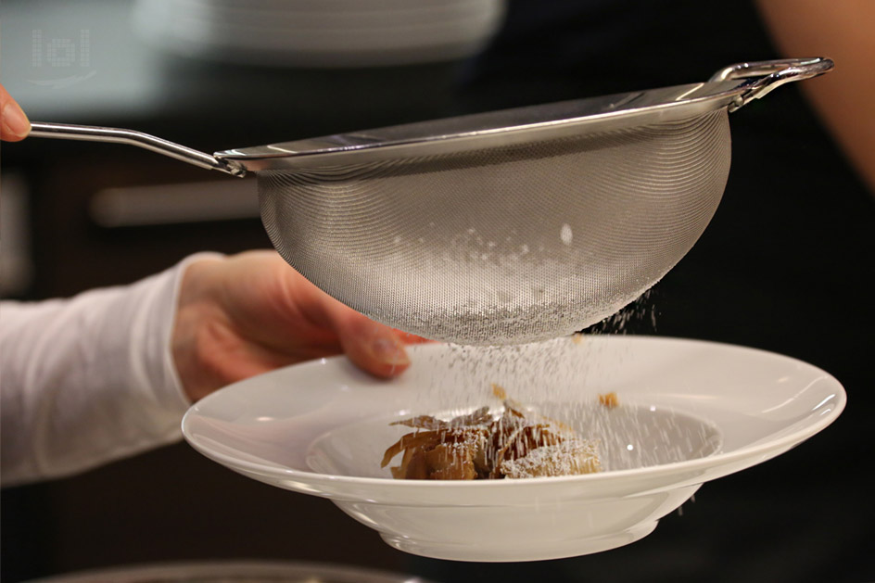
The stainless steel sieve lies at roughly 49.0 cm from the camera.
